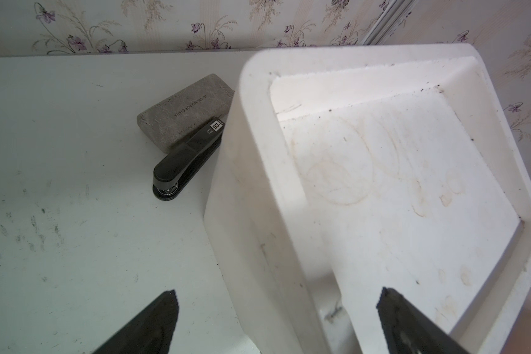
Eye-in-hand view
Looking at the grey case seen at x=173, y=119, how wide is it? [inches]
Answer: Maybe 2.7 in.
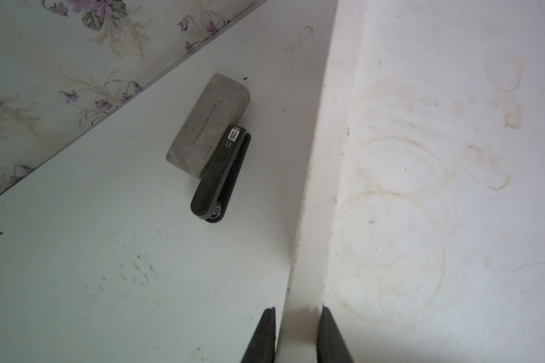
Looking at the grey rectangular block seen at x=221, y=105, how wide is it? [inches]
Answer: Maybe 2.6 in.
